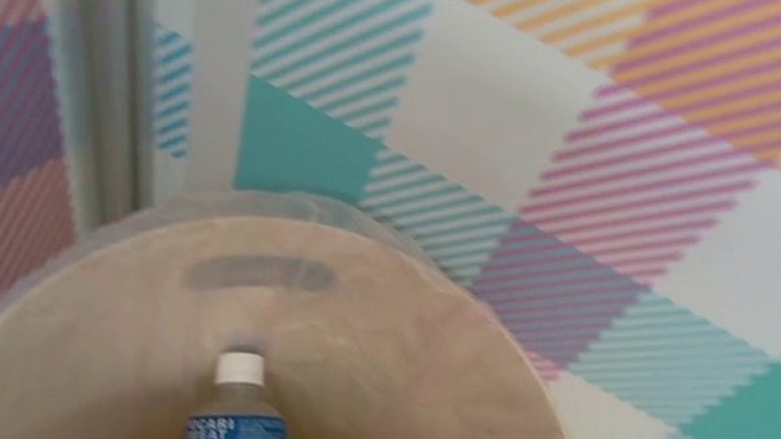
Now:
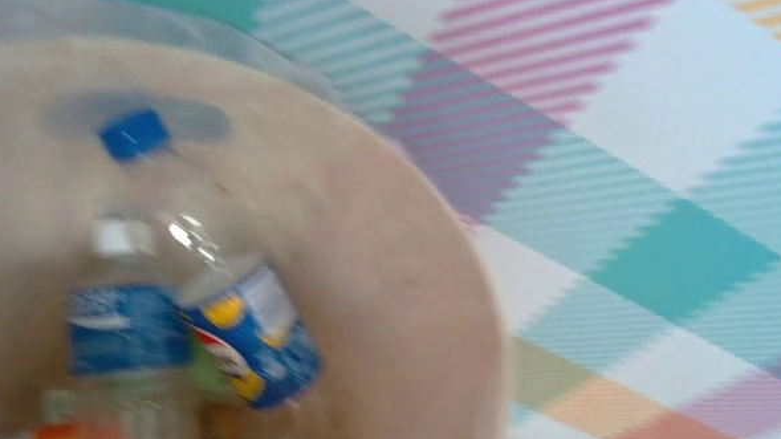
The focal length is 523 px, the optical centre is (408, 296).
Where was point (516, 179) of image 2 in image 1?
[597, 333]
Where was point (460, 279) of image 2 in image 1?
[540, 437]
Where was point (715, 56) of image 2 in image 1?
out of view
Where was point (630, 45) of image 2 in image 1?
[712, 223]
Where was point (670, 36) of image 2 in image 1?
[752, 217]
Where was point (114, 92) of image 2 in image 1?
[244, 255]
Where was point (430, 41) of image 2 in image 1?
[518, 212]
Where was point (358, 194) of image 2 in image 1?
[445, 345]
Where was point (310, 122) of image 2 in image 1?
[406, 280]
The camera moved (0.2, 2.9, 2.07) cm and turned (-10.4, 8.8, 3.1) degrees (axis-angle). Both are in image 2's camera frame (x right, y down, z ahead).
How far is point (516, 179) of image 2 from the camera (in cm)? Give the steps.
Same point in image 1: (597, 333)
Lens distortion: small
Without the rotation = (597, 333) rotated by (10.4, -8.8, -3.1) degrees = (510, 230)
Shift in y = 230 - 179 = 51 px
Pixels from centre = 230 - 296 = -66 px
Depth = (focal length * move down - pixels from centre * move ahead) / shift = (523 * 2.9 - (-66) * 2.07) / 51 = (1516.7 - (-136.62)) / 51 = 1653.32 / 51 = 32.4 cm
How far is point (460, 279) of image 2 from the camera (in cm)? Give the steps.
Same point in image 1: (540, 437)
Lens distortion: small
Without the rotation = (540, 437) rotated by (10.4, -8.8, -3.1) degrees = (459, 332)
Shift in y = 332 - 279 = 53 px
Pixels from centre = 332 - 296 = 36 px
Depth = (focal length * move down - pixels from centre * move ahead) / shift = (523 * 2.9 - 36 * 2.07) / 53 = (1516.7 - 74.52) / 53 = 1442.18 / 53 = 27.2 cm
